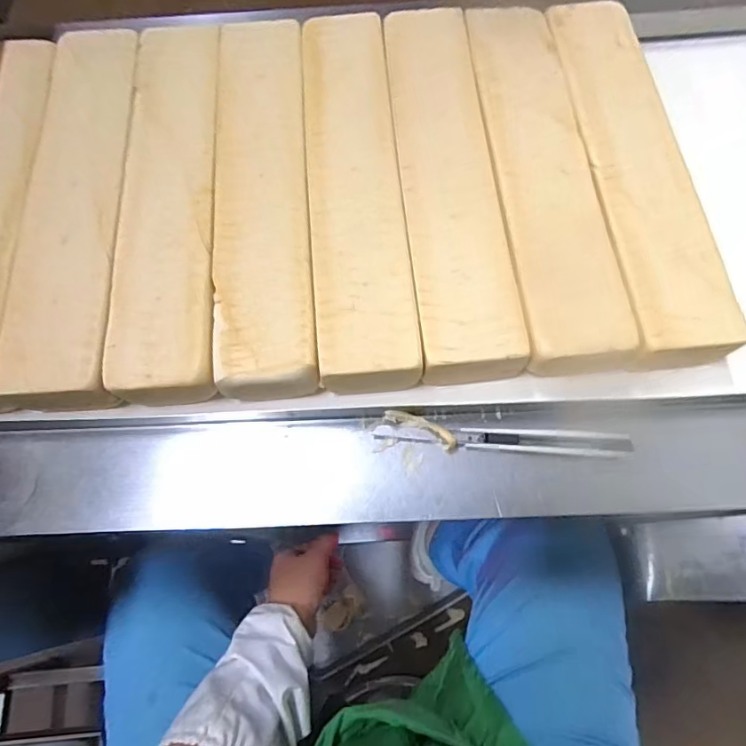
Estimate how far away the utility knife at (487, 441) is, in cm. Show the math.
Opposite edges: (373, 435), (633, 446)
True span across the view ~ 19.8 cm
Apparent span = sqrt((633 - 373)**2 + (446 - 435)**2) = 260 px
Focal length ~ 520 px
Distance = focal length * true span / apparent span = 520 * 19.8 / 260 = 39.6 cm
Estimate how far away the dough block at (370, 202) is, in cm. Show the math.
Opposite edges: (332, 17), (375, 392)
True span across the view ~ 32.9 cm
Apparent span = sqrt((375 - 332)**2 + (392 - 17)**2) = 377 px
Distance = focal length * true span / apparent span = 520 * 32.9 / 377 = 45.4 cm
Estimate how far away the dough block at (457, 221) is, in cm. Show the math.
Opposite edges: (435, 9), (478, 380)
True span across the view ~ 32.5 cm
Apparent span = sqrt((478 - 435)**2 + (380 - 9)**2) = 373 px
Distance = focal length * true span / apparent span = 520 * 32.5 / 373 = 45.3 cm
